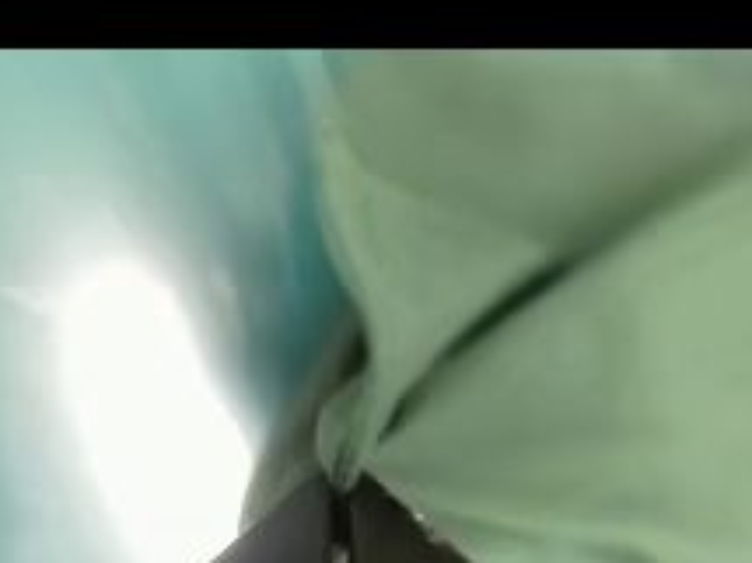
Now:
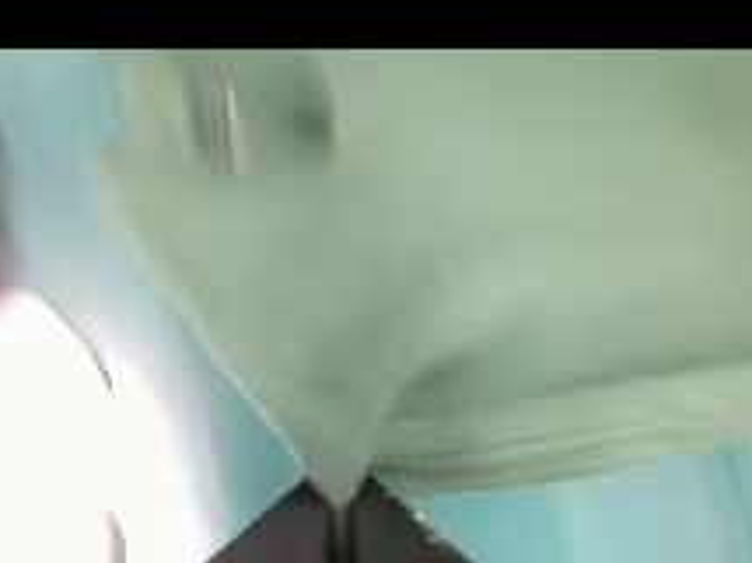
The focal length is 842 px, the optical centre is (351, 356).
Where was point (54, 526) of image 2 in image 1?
out of view
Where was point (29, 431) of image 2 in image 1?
out of view
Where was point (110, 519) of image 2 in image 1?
out of view
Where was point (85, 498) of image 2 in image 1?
out of view
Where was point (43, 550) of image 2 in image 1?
out of view
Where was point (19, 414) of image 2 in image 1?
out of view
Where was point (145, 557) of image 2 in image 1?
out of view
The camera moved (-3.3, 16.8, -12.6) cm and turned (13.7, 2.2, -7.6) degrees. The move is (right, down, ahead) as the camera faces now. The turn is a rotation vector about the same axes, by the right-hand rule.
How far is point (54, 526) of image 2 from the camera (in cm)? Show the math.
Match in image 1: out of view, so can't triangulate
Depth by eye ≈ 42.3 cm
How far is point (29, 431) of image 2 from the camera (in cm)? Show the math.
Match in image 1: out of view, so can't triangulate
Depth by eye ≈ 42.7 cm
